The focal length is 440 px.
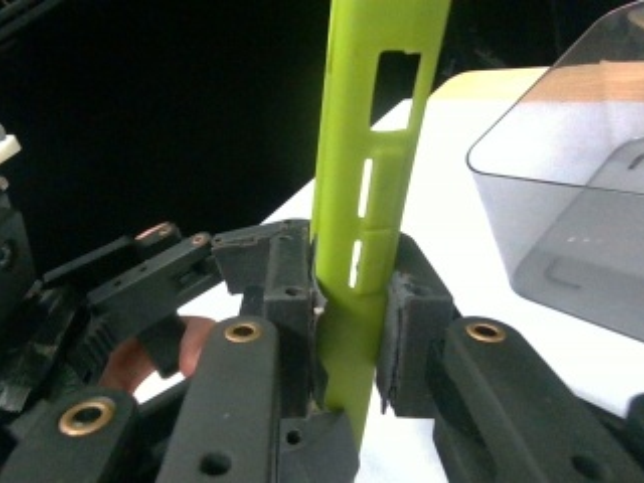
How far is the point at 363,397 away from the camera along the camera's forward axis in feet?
0.32

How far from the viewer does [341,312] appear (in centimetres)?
8.9

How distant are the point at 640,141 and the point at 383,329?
0.34 m

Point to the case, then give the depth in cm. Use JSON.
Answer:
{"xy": [373, 149], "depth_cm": 7.7}

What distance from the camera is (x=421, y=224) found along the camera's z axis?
37.0 centimetres

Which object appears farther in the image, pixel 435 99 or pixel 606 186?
pixel 435 99

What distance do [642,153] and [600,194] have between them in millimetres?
184

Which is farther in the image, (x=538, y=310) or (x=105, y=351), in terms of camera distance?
(x=538, y=310)

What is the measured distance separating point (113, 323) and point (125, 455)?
11.1cm

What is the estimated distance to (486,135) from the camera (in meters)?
0.24

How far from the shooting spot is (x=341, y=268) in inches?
3.39

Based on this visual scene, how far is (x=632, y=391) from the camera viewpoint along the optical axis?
21.2 centimetres

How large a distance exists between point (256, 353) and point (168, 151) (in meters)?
0.80

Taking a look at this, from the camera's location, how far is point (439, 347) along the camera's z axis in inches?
3.08

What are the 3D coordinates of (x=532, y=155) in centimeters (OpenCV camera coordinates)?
(12.7, -5.2, 27.2)

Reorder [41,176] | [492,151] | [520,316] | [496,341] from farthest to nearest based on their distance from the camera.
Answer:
[41,176] → [520,316] → [492,151] → [496,341]

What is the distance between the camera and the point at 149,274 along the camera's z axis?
0.15 m

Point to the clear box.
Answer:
[614, 202]

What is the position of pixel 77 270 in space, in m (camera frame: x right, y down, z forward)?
(-0.092, 0.011, 0.158)
